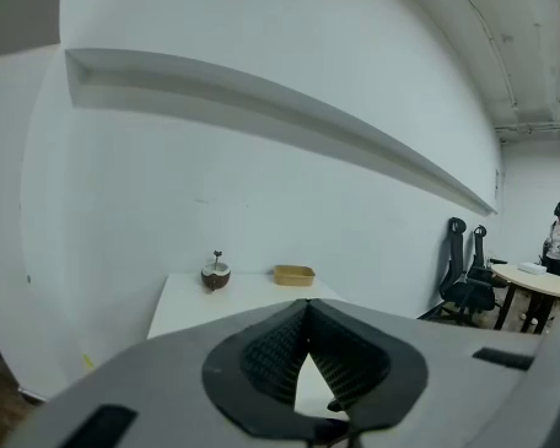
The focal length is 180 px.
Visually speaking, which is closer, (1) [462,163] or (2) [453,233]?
(1) [462,163]

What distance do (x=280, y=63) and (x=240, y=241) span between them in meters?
0.737

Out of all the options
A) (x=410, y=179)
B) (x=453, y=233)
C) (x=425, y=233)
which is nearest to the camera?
(x=410, y=179)

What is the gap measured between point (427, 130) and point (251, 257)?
4.595ft

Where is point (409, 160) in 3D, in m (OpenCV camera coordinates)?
(0.915, -0.448, 1.079)

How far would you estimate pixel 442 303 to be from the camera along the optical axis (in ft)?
6.512

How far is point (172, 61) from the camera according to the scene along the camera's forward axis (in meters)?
0.468

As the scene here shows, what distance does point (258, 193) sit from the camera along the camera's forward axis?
2.567ft

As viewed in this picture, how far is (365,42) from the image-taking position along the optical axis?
2.188ft

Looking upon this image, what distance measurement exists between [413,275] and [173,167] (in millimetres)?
1896

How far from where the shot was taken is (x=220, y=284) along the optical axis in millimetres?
644

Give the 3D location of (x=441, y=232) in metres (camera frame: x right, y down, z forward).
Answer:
(1.657, 0.121, 1.506)

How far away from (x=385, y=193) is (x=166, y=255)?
1240mm

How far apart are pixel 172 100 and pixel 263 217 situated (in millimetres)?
613

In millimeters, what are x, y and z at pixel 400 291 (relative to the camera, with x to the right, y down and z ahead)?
(1031, 611, 1374)

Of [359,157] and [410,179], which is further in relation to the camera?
[410,179]

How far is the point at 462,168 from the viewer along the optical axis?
49.86 inches

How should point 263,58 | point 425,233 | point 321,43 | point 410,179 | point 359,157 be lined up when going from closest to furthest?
point 263,58
point 321,43
point 359,157
point 410,179
point 425,233

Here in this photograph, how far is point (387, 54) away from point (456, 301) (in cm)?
274.1

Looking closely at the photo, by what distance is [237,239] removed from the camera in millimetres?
785

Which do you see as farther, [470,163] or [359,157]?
[470,163]

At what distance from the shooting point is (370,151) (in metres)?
0.976

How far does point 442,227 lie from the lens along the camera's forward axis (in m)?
1.504
